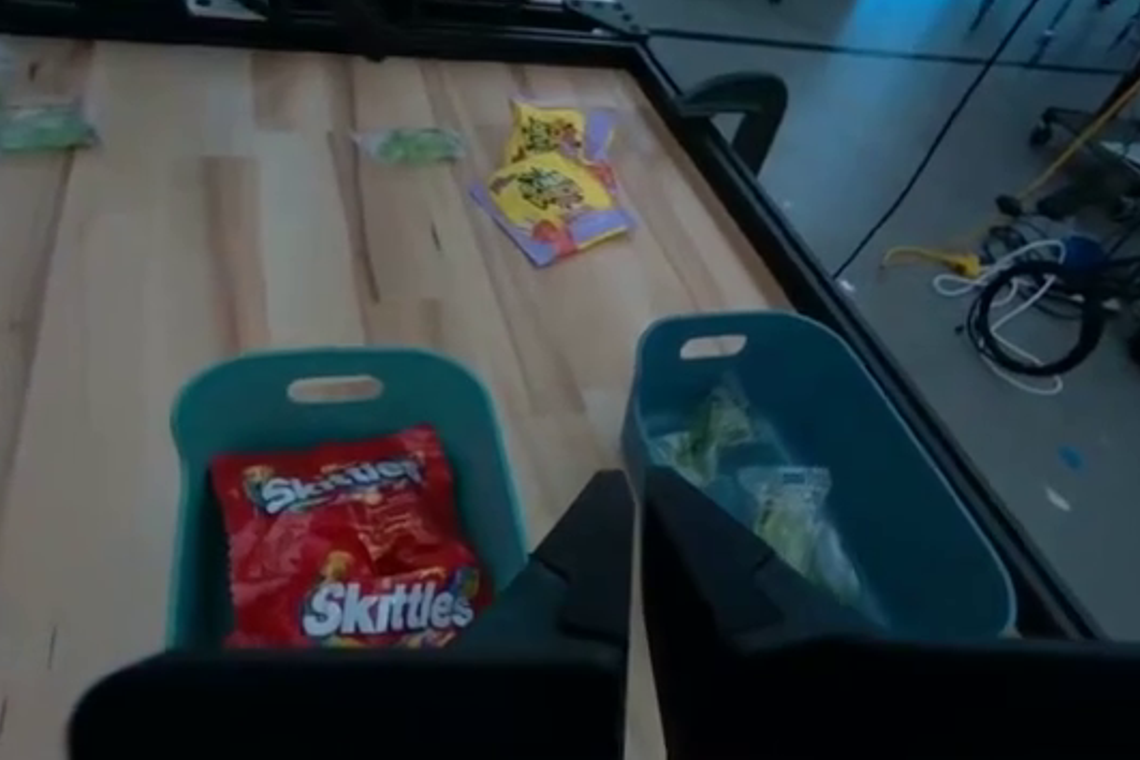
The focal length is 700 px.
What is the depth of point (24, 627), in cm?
22.3
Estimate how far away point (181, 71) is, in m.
0.45
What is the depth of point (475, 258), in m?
0.39
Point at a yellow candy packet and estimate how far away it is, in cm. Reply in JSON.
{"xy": [546, 198], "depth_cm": 41.9}
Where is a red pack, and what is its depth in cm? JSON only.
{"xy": [355, 574], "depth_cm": 19.8}
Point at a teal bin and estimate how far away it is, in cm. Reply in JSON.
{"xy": [239, 415], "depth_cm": 24.5}
